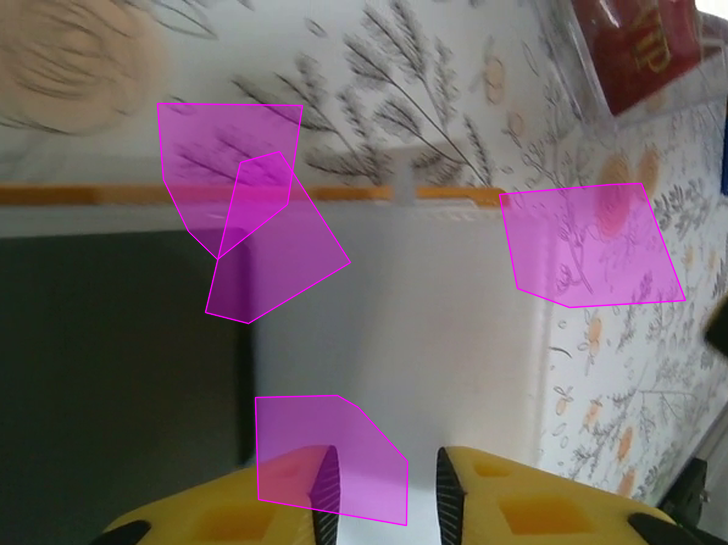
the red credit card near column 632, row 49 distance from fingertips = 17 cm
